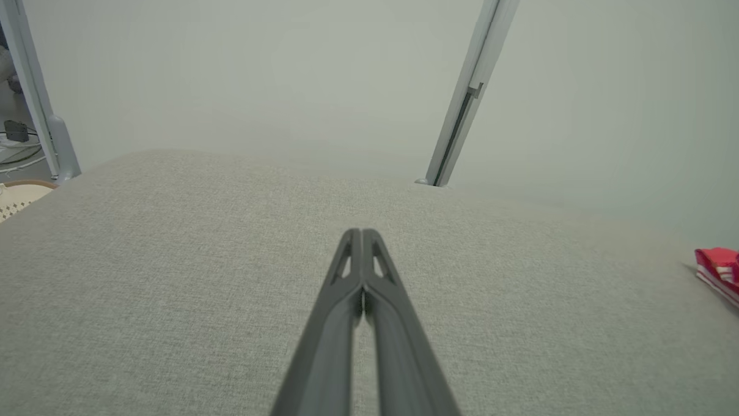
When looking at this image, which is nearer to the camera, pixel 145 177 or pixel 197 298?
pixel 197 298

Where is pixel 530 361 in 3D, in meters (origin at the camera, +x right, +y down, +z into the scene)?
(0.128, 0.121, 0.229)

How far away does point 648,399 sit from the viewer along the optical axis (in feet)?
0.723

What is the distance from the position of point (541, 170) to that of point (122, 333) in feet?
2.921

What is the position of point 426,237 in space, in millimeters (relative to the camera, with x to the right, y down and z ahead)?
(67, 34, 345)

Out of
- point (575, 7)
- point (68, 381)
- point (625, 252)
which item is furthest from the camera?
point (575, 7)

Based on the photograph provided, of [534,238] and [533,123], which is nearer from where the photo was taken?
[534,238]

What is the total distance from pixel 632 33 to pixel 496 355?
2.593 feet

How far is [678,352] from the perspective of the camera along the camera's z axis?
0.867ft

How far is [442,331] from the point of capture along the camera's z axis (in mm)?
236

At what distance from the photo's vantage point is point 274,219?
12.64 inches

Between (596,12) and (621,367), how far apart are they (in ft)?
2.329

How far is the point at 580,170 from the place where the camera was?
79.5cm

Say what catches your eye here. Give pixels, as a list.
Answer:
- garment [728,274]

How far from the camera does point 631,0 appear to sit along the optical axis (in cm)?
59.8

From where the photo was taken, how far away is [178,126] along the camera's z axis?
29.62 inches

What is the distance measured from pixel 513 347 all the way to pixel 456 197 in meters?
0.259

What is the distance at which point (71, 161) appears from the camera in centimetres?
79.1
